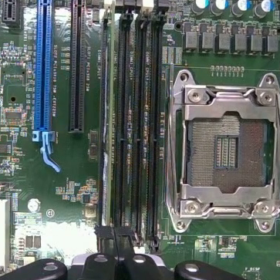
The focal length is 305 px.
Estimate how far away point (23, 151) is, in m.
0.190
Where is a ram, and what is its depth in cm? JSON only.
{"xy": [112, 106], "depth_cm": 18.7}
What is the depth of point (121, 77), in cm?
19.1
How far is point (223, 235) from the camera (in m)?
0.196
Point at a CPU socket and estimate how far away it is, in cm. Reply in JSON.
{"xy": [229, 146], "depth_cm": 19.3}
